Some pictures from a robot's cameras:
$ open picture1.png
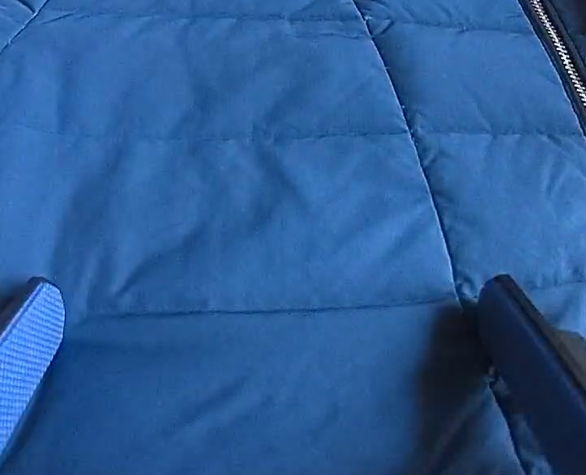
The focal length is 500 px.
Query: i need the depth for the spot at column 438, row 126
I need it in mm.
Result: Close to 143 mm.
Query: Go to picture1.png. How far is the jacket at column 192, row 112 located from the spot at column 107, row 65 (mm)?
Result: Looks like 34 mm.
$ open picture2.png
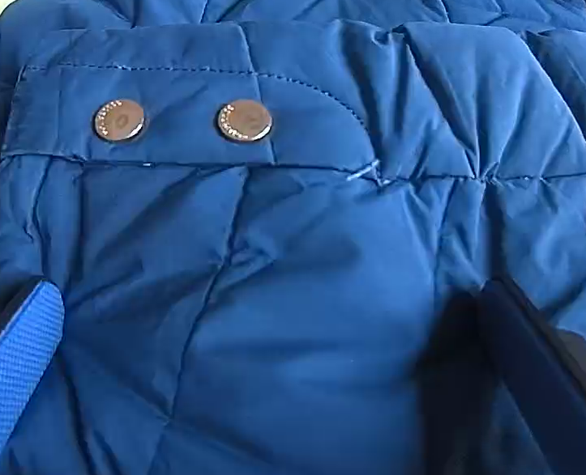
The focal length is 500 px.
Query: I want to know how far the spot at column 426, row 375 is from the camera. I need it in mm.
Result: The camera is 105 mm from the spot at column 426, row 375.
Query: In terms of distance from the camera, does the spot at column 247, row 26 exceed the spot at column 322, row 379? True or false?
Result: True.
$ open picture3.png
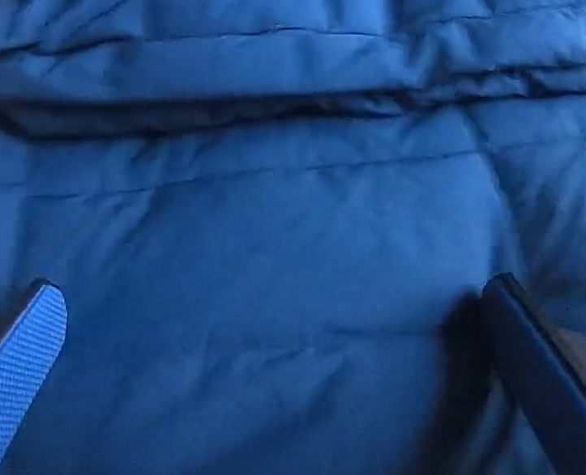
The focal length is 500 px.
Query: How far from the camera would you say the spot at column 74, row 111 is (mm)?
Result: 130 mm, roughly.
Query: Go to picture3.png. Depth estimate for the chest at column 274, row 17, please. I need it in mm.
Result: Close to 120 mm.
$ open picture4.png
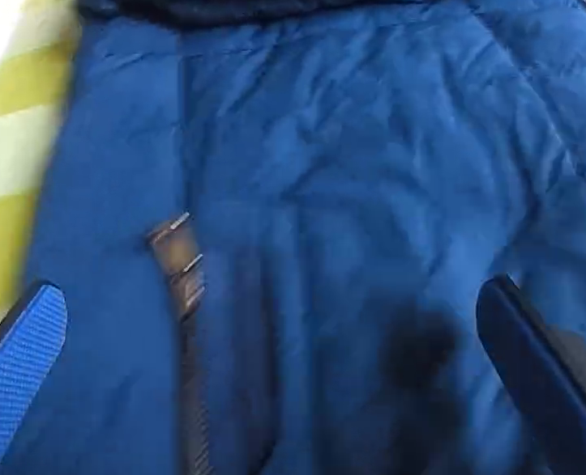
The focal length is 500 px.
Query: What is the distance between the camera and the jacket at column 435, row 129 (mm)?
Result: The depth is 165 mm.
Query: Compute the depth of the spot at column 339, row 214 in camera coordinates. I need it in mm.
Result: It's 154 mm away.
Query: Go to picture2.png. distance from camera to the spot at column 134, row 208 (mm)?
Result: It's 111 mm away.
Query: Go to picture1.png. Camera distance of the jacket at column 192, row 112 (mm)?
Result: It's 136 mm away.
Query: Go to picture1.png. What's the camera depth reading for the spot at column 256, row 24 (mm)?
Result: It's roughly 155 mm from the lens.
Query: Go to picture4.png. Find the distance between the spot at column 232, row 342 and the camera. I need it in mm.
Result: That's 138 mm.
